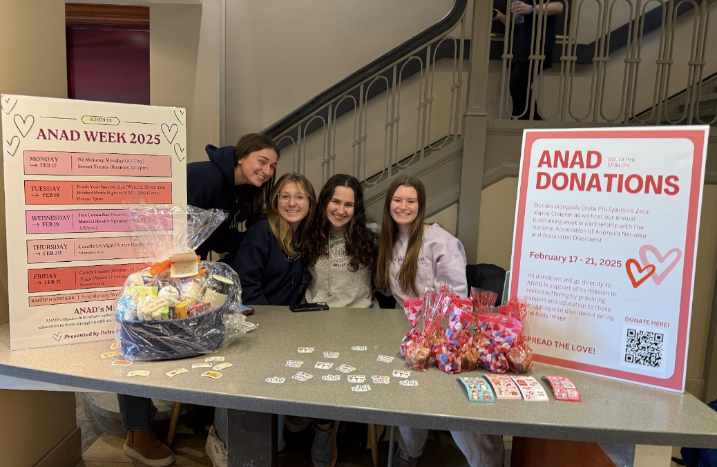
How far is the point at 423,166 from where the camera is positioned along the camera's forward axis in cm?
317

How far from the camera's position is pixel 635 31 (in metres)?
3.03

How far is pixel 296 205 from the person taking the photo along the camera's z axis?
2.15 m

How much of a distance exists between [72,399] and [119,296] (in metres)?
1.16

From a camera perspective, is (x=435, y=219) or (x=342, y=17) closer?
(x=435, y=219)

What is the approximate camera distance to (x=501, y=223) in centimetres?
313

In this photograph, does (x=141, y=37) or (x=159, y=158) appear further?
(x=141, y=37)

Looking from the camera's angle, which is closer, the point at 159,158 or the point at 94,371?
the point at 94,371

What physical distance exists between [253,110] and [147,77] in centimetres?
121

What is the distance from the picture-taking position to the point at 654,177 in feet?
3.89

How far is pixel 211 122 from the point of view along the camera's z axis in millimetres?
4062

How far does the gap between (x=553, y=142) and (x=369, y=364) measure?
84 cm

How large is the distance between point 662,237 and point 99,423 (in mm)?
2786

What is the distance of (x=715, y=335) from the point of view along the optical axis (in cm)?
300

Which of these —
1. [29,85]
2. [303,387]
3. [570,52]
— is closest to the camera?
[303,387]

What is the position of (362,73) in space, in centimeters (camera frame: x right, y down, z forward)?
(4, -133, 374)

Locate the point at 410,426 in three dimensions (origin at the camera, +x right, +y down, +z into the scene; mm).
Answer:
(120, 445, 1033)

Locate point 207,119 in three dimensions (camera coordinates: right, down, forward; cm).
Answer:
(-137, -104, 406)

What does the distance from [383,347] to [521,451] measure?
2.86ft

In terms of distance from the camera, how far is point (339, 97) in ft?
11.7

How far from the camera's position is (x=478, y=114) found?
304 cm

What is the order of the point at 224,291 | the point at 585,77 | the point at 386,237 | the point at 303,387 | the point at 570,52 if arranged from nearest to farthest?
the point at 303,387
the point at 224,291
the point at 386,237
the point at 570,52
the point at 585,77

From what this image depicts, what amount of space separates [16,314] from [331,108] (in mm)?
3019
